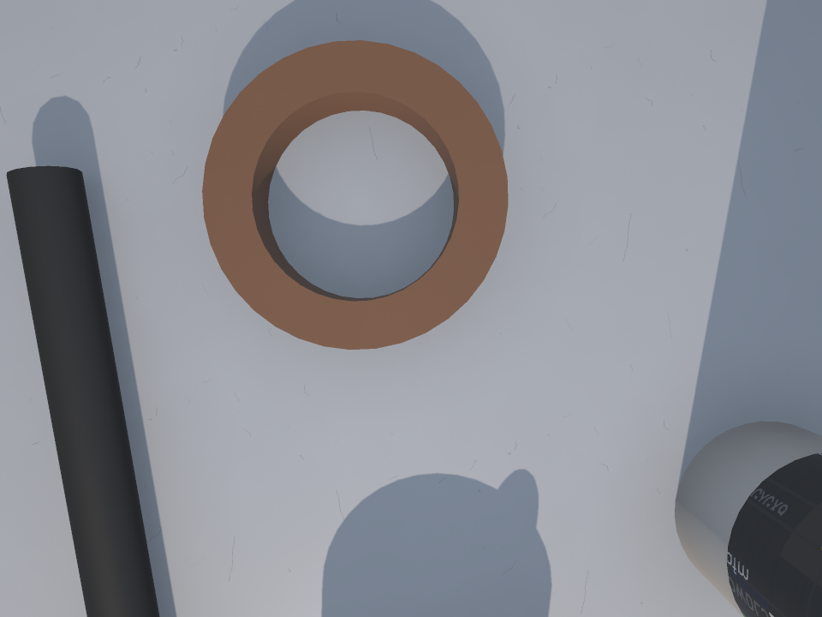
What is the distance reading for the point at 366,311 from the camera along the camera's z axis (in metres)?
0.211

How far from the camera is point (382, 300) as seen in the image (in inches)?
8.28

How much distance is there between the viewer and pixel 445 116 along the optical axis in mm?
206

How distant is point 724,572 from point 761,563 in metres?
0.025

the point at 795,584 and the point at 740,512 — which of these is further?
the point at 740,512

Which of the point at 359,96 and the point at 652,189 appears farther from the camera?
the point at 652,189

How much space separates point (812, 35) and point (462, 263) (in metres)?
0.171

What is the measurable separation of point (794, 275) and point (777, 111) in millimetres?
67

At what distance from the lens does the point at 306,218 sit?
0.762 feet

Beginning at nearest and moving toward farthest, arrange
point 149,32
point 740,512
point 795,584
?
point 795,584, point 740,512, point 149,32

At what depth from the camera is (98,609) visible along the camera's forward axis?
21.6 cm

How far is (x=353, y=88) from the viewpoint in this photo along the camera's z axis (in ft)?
0.674

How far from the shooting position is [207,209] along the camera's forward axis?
0.208 meters

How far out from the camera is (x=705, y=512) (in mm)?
217

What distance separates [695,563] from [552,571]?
0.189ft

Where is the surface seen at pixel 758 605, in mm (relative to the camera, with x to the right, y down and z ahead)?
(112, 96, 184)

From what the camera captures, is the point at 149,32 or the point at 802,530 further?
the point at 149,32

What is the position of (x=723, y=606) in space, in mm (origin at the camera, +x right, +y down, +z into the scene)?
(134, 127, 243)

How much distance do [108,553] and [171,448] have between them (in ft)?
0.143

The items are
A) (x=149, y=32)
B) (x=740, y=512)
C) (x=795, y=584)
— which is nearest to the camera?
(x=795, y=584)

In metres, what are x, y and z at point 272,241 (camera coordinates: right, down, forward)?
(-0.055, -0.027, 0.226)

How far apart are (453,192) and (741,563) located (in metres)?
0.168

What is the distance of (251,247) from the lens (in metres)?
0.209
